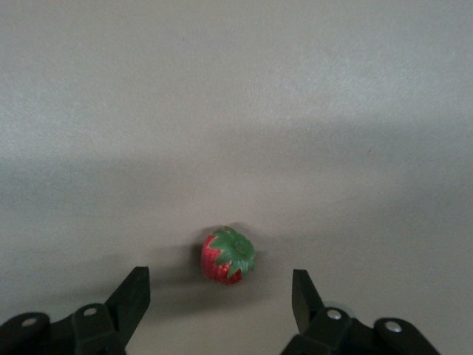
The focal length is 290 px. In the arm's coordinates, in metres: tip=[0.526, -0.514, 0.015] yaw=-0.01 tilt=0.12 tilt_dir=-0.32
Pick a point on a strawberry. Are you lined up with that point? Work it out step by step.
Strawberry: at (229, 253)
Spot straight below the gripper: (220, 289)
Error right in the image ~ 0.005 m
Error up in the image ~ 0.022 m
Image right, in the arm's axes = (cos(yaw), sin(yaw)) = (cos(-0.01), sin(-0.01)) = (1.000, -0.010)
Image up, in the arm's axes = (-sin(yaw), cos(yaw)) = (0.010, 1.000)
Move = error right * image right + error up * image up = 0.005 * (1.000, -0.010) + 0.022 * (0.010, 1.000) = (0.005, 0.022) m
Goal = tip + move = (0.526, -0.514) + (0.005, 0.022) = (0.531, -0.492) m
Distance to move = sqrt(0.005**2 + 0.022**2) = 0.023 m
Lined up (within 0.02 m)? 0.023 >= 0.02, so no
